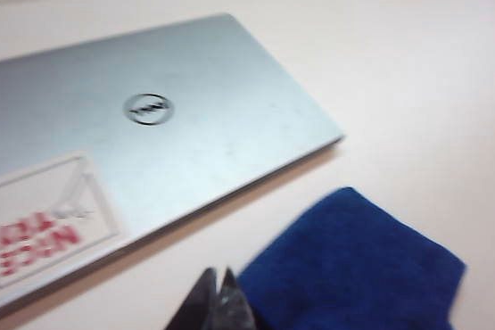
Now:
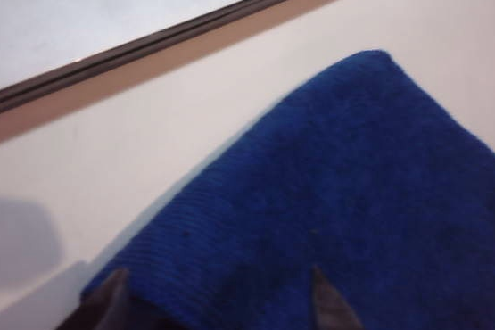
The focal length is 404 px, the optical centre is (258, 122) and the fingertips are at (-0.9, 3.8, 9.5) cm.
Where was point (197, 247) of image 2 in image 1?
[262, 279]
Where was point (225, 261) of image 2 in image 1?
[274, 287]
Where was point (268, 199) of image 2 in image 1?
[294, 263]
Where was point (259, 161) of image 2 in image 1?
[289, 245]
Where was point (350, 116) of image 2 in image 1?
[335, 221]
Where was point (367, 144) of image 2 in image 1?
[346, 235]
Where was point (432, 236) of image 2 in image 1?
[388, 282]
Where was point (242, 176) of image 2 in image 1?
[281, 251]
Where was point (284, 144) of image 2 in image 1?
[302, 236]
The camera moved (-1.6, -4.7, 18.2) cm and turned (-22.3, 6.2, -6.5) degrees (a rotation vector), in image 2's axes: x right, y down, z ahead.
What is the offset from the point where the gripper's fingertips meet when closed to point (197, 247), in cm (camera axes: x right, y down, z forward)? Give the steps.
In image 1: (262, 279)
Lens distortion: small
Without the rotation = (262, 279) rotated by (22.3, -6.2, 6.5) degrees = (211, 112)
Shift in y = 112 − 247 = -135 px
Pixels from centre = 112 − 122 = -10 px
Depth = (focal length × move down − pixels from centre × move ahead) ÷ shift = (404 × (-4.7) − (-10) × 18.2) ÷ (-135) = (-1898.8 − (-182)) ÷ (-135) = -1716.8 ÷ (-135) = 12.7 cm
Right of the camera = (x − centre x) × depth ÷ focal length = (197 − 258) × 12.7 ÷ 404 = -1.9 cm
Down from the camera = (y − centre y) × depth ÷ focal length = (247 − 122) × 12.7 ÷ 404 = 3.9 cm
From the fingertips = (right, down, depth) − fingertips = (-1.9, 3.9, 12.7) − (-0.9, 3.8, 9.5) = (-1.0, 0.1, 3.2) cm
Would closing now pinch that exact spot? no
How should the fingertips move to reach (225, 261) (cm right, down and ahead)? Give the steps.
In image 1: (274, 287)
Lens distortion: small
Without the rotation = (274, 287) rotated by (22.3, -6.2, 6.5) degrees = (221, 120)
Shift in y = 120 − 261 = -141 px
Pixels from centre = 120 − 122 = -2 px
Depth = (focal length × move down − pixels from centre × move ahead) ÷ shift = (404 × (-4.7) − (-2) × 18.2) ÷ (-141) = (-1898.8 − (-36.4)) ÷ (-141) = -1862.4 ÷ (-141) = 13.2 cm
Right of the camera = (x − centre x) × depth ÷ focal length = (225 − 258) × 13.2 ÷ 404 = -1.1 cm
Down from the camera = (y − centre y) × depth ÷ focal length = (261 − 122) × 13.2 ÷ 404 = 4.5 cm
From the fingertips = (right, down, depth) − fingertips = (-1.1, 4.5, 13.2) − (-0.9, 3.8, 9.5) = (-0.2, 0.7, 3.7) cm
Would closing now pinch that exact spot? no
